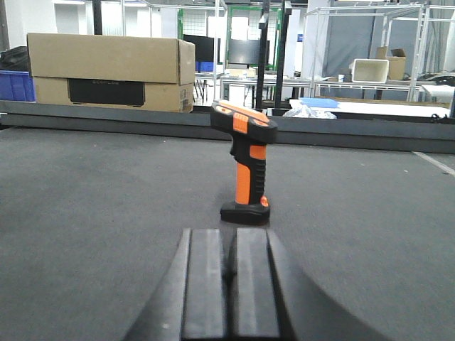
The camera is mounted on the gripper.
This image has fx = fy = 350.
The depth at the blue crate located at x=16, y=83 is 1.76 metres.
The larger box located at x=146, y=74 is at a depth of 1.05 metres.
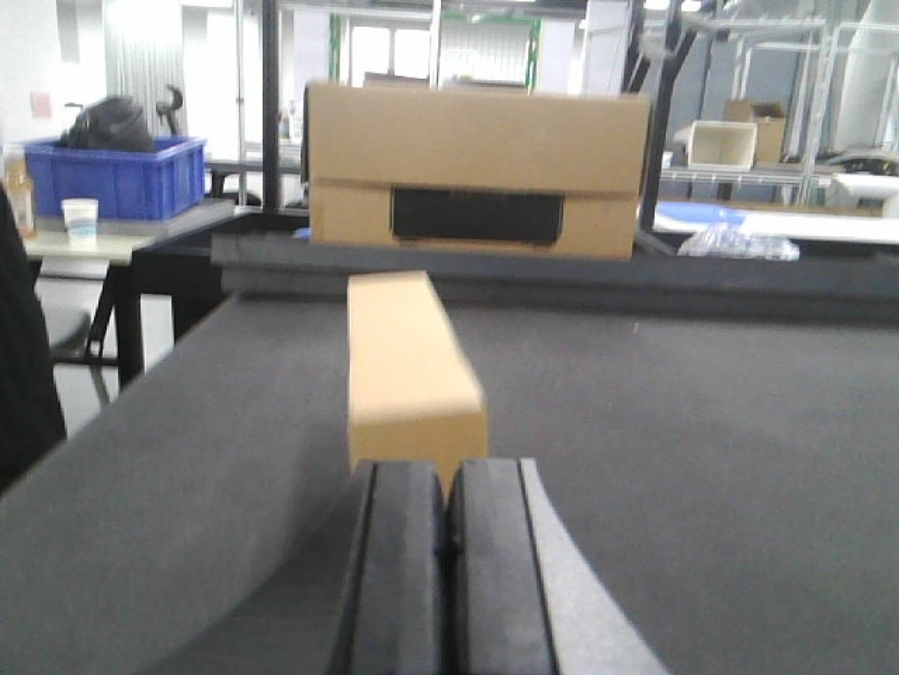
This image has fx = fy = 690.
The depth at the larger box located at x=535, y=175 is 0.98 metres.
The blue crate is at a depth of 1.59 metres.
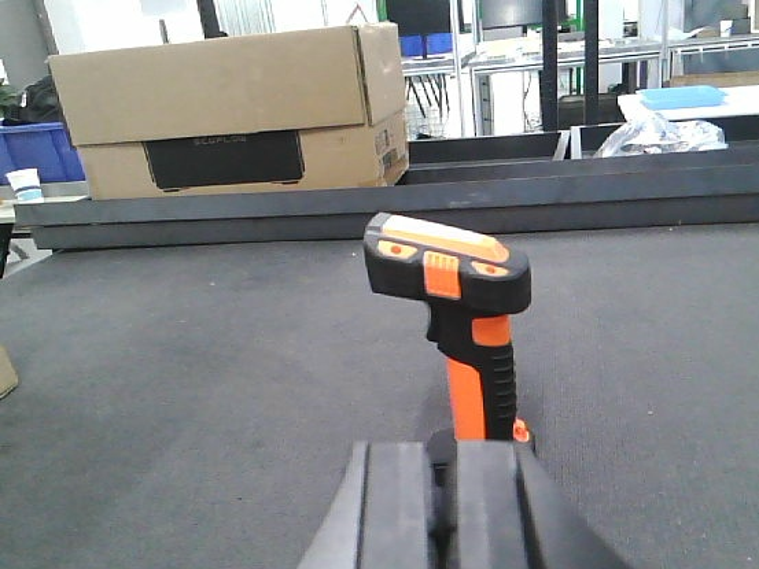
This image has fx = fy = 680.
The depth at the blue crate located at x=41, y=147 is 1.79 metres.
The larger box located at x=288, y=110 is at a depth of 1.01 metres.
